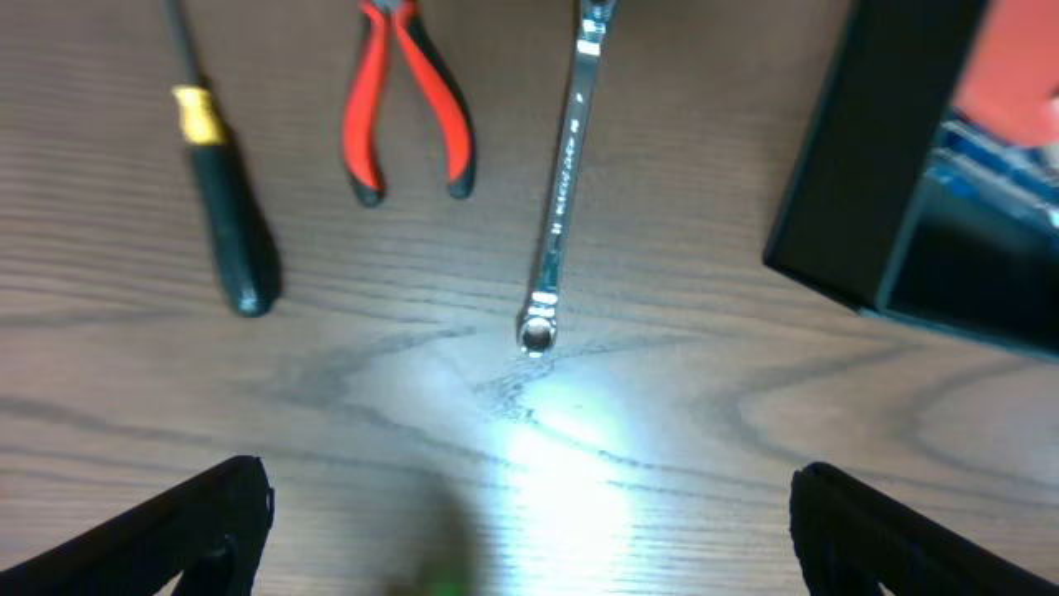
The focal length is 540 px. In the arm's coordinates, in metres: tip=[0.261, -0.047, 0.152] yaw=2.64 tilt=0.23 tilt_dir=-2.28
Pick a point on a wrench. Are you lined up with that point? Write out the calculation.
Wrench: at (538, 325)
Going straight down, the gripper lands at: (515, 292)
Error right in the image ≈ 0.011 m
Error up in the image ≈ -0.017 m
Image right, in the arm's axes = (cos(yaw), sin(yaw)) = (cos(2.64), sin(2.64)) = (-0.877, 0.481)
Image up, in the arm's axes = (-sin(yaw), cos(yaw)) = (-0.481, -0.877)
Move = error right × image right + error up × image up = 0.011 × (-0.877, 0.481) + (-0.017) × (-0.481, -0.877) = (-0.001, 0.020) m
Goal = tip + move = (0.261, -0.047) + (-0.001, 0.020) = (0.260, -0.027) m
Length of the move = √((-0.001)² + 0.020²) = 0.02002 m
Lined up (within 0.02 m)? 0.02002 ≥ 0.02, so no
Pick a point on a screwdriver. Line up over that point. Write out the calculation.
Screwdriver: at (244, 247)
Going straight down, the gripper lands at: (515, 292)
Error right in the image ≈ -0.116 m
Error up in the image ≈ 0.023 m
Image right, in the arm's axes = (cos(yaw), sin(yaw)) = (cos(2.64), sin(2.64)) = (-0.877, 0.481)
Image up, in the arm's axes = (-sin(yaw), cos(yaw)) = (-0.481, -0.877)
Move = error right × image right + error up × image up = -0.116 × (-0.877, 0.481) + 0.023 × (-0.481, -0.877) = (0.091, -0.076) m
Goal = tip + move = (0.261, -0.047) + (0.091, -0.076) = (0.352, -0.123) m
Length of the move = √(0.091² + (-0.076)²) = 0.119 m
Lined up to begin with (within 0.02 m)? 0.119 ≥ 0.02, so no
